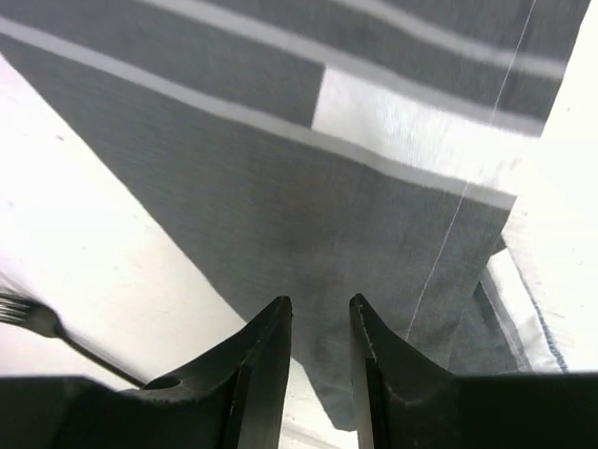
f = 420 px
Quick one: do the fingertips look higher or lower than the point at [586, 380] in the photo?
higher
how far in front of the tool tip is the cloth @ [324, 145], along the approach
7.8 cm
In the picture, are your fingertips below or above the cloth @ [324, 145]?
below
